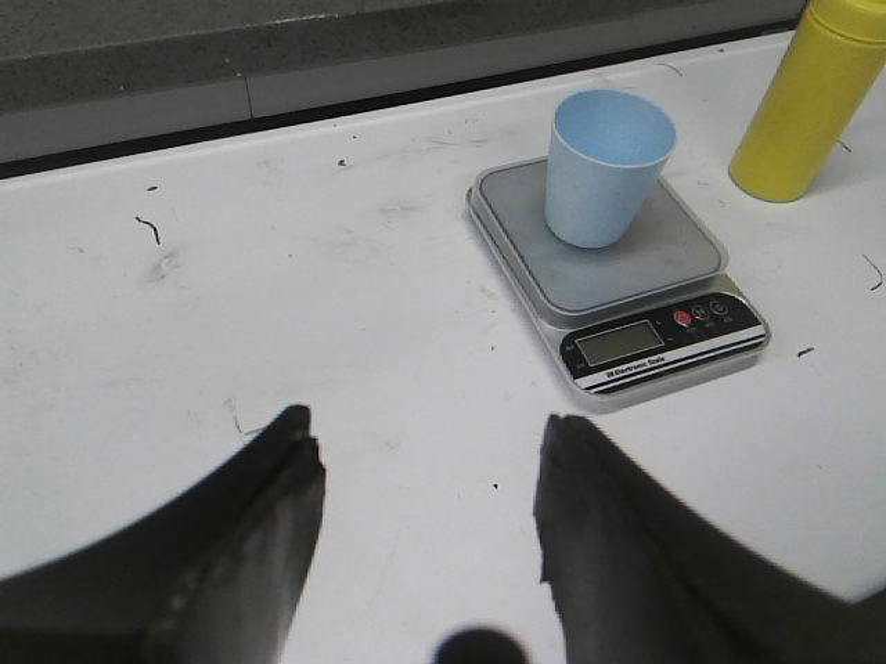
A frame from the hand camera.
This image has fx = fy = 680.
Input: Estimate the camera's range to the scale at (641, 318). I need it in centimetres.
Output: Maybe 44.6 centimetres.
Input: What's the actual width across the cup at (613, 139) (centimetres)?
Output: Approximately 6.5 centimetres.
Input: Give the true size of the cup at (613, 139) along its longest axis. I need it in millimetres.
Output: around 99 millimetres
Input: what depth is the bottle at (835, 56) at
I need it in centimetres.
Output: It's roughly 46.3 centimetres from the lens.
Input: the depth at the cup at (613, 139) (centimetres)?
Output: I'd say 44.7 centimetres.
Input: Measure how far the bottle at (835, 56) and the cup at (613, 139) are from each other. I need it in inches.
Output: Close to 6.5 inches.
